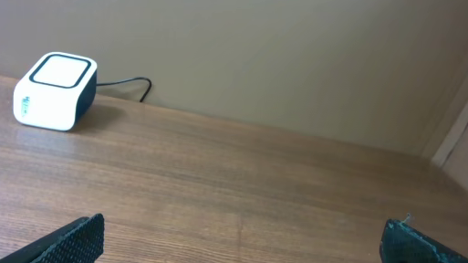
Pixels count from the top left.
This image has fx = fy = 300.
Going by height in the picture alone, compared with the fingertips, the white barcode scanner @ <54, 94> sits higher.
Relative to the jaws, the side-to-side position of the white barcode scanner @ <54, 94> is 279 millimetres to the left.
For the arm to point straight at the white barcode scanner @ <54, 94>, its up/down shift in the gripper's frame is 71 millimetres down.
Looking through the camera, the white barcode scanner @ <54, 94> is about 440 millimetres away.
